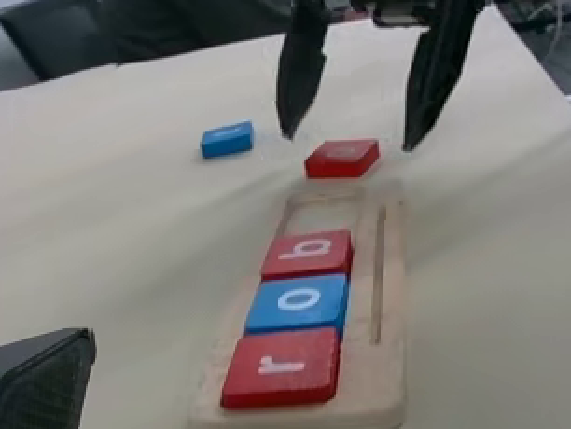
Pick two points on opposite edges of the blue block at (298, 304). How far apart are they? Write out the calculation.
Physical span ~ 3.2 cm
Edges: (252, 304), (346, 304)
Apparent span = 346 - 252 = 94 px
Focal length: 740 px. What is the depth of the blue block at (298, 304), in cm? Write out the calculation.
Depth = focal length * physical span / apparent span = 740 * 3.2 / 94 = 25.2 cm
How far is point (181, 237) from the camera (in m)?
0.34
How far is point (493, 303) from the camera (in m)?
0.24
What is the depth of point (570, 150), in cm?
33.8
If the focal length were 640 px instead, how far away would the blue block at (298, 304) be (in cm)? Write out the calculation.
Depth = focal length * physical span / apparent span = 640 * 3.2 / 94 = 21.8 cm
